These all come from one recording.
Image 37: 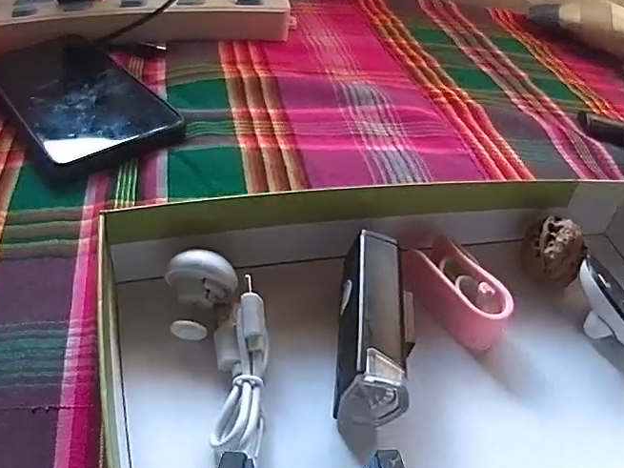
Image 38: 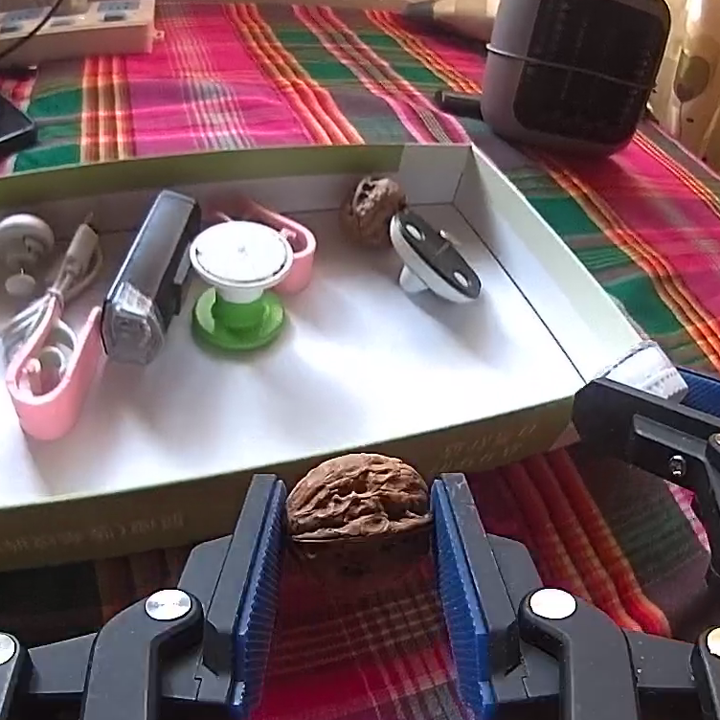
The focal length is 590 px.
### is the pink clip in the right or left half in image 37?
Right

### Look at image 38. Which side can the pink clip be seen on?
Left

